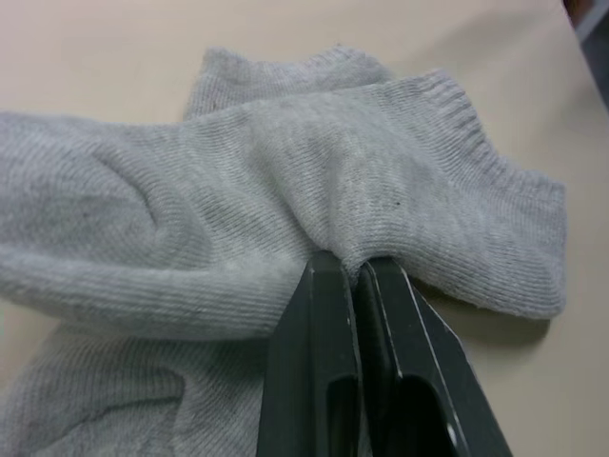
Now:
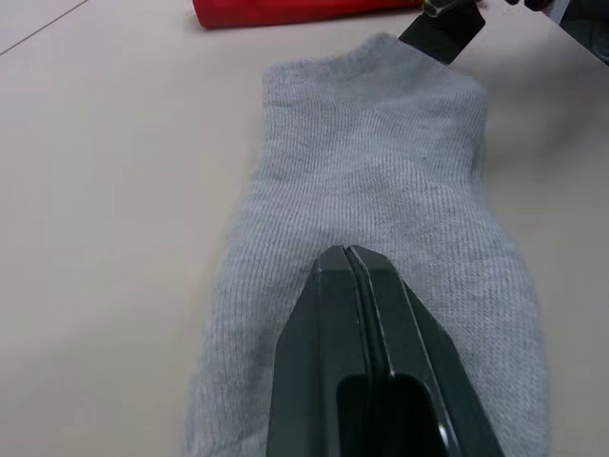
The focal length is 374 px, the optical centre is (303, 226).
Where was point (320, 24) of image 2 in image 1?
out of view
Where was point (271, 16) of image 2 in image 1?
out of view
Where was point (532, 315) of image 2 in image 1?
hidden
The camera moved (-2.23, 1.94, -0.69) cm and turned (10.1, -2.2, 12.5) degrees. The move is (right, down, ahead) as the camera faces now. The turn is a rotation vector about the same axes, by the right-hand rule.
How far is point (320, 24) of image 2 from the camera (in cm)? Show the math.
Same point in image 1: out of view, so can't triangulate
Estimated depth ≈ 29.9 cm
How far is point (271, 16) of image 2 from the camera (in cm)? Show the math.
Same point in image 1: out of view, so can't triangulate
Estimated depth ≈ 28.2 cm
